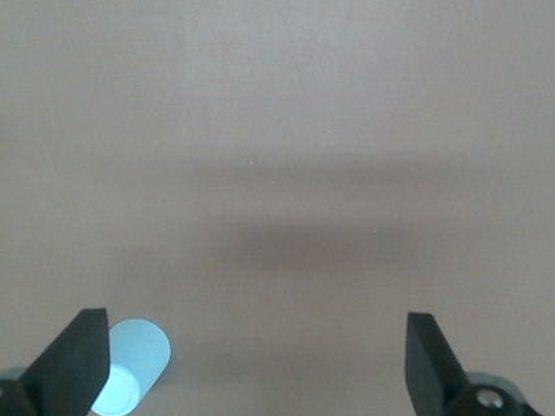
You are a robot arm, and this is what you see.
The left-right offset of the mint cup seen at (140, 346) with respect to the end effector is 14.9 cm to the left.
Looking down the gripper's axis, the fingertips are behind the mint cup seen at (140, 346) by 34.4 cm.
